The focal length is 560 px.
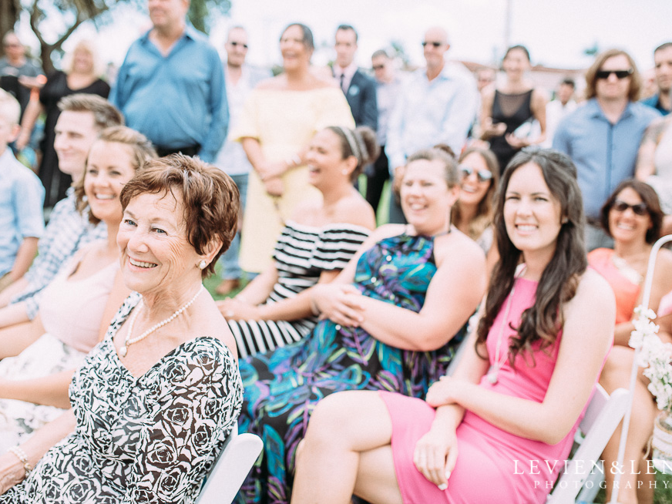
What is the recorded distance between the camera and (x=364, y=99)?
6227 mm

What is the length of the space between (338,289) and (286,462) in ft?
2.78

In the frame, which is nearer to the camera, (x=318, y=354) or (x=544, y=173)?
(x=544, y=173)

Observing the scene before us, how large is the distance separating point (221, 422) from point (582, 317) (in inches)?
50.5

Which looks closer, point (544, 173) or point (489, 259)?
point (544, 173)

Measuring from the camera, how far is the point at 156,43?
15.2 feet

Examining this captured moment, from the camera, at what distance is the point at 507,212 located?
7.58ft

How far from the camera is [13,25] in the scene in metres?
15.7

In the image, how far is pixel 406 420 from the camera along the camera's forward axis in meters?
2.07

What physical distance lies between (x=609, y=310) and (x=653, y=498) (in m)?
1.43

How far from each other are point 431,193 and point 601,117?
83.6 inches

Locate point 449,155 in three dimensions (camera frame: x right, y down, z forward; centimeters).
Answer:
(63, -53, 310)

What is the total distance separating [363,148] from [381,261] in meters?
1.19

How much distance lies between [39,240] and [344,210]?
202 cm

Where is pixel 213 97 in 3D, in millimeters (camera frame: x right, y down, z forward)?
(-1063, -1337, 4875)

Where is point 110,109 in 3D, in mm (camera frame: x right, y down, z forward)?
(-1372, -870, 3430)

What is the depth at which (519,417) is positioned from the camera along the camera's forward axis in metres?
1.98

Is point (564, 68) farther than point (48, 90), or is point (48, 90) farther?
point (564, 68)

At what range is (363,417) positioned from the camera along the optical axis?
2010 mm

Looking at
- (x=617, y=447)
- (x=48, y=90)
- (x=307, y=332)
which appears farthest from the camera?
(x=48, y=90)

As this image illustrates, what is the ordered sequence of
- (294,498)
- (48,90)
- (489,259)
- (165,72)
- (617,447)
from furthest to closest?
(48,90) > (165,72) > (489,259) > (617,447) > (294,498)

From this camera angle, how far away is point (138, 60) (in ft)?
15.1

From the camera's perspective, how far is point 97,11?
715 inches
